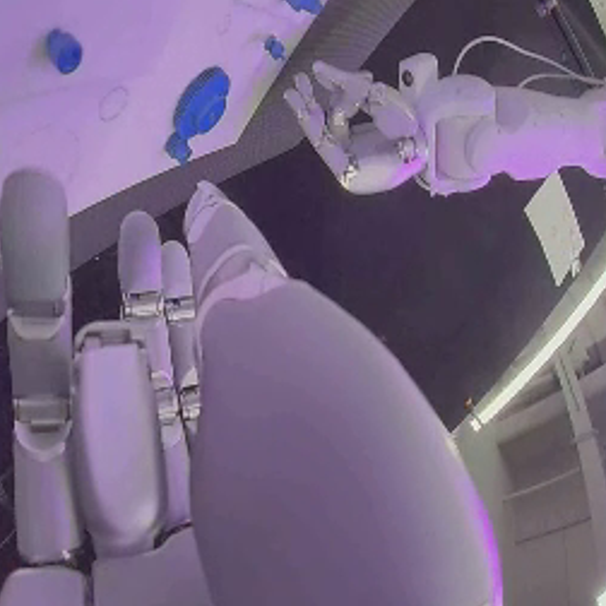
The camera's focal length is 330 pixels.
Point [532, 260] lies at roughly 983 mm from the camera.
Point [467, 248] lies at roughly 994 mm from the camera.
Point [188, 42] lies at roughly 196 mm from the camera.
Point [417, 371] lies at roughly 1100 mm from the camera.
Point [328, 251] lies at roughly 1042 mm from the camera.
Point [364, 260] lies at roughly 1040 mm from the camera.
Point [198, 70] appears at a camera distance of 234 mm.
